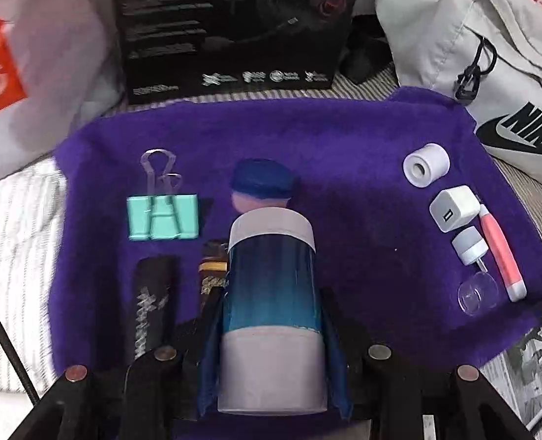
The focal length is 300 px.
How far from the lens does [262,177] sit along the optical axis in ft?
0.556

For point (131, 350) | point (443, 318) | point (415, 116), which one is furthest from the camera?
point (415, 116)

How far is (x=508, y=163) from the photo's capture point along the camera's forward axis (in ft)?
0.916

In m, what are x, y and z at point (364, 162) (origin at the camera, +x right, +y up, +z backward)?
(0.076, 0.047, -0.233)

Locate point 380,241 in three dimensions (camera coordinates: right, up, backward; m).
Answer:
(0.074, -0.015, -0.194)

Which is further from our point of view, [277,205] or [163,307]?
[277,205]

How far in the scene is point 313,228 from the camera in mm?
194

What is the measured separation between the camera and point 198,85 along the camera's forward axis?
255 mm

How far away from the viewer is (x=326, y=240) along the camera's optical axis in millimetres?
189

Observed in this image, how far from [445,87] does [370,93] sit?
9.3cm

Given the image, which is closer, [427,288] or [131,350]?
[131,350]

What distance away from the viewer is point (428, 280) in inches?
7.12

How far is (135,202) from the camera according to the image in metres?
0.165

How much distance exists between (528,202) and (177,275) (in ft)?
1.193

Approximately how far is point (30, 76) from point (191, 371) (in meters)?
0.199

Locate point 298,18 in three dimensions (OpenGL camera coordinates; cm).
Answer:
(2.4, 17.6, -22.0)

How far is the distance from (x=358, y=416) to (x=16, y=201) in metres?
0.267

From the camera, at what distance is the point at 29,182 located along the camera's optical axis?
192 millimetres

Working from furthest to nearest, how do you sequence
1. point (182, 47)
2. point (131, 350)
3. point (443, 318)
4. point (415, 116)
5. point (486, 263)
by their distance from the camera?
1. point (415, 116)
2. point (182, 47)
3. point (486, 263)
4. point (443, 318)
5. point (131, 350)

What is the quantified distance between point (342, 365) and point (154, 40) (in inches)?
10.06

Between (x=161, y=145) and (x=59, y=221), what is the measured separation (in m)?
0.095

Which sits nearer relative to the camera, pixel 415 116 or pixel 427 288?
pixel 427 288

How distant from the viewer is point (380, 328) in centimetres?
16.0
